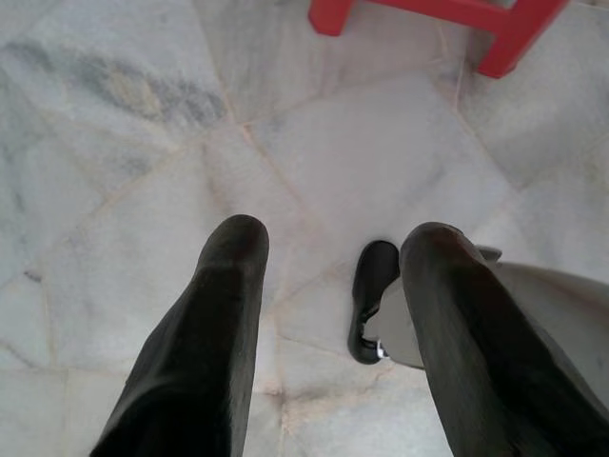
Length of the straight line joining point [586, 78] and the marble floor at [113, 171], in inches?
31.9 in

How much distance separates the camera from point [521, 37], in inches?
20.5 in

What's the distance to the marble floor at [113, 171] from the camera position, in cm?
65.2 cm

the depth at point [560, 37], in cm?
63.4 cm

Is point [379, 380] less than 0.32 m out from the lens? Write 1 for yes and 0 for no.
0

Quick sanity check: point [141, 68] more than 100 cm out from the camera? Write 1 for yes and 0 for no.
0

